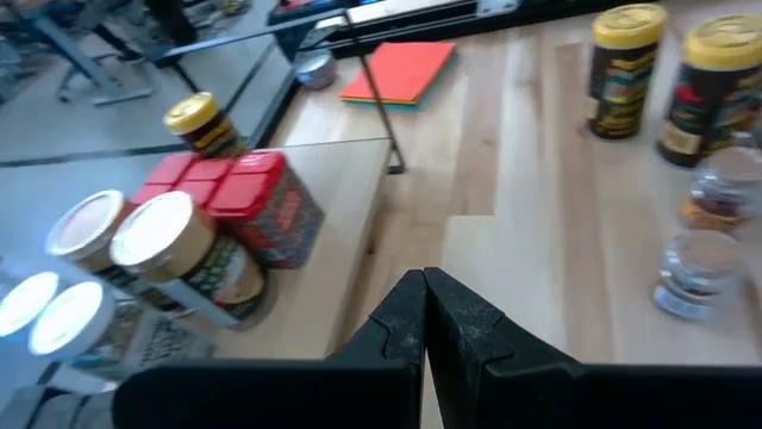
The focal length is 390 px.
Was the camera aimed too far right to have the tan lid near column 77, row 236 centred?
yes

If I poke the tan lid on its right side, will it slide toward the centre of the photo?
no

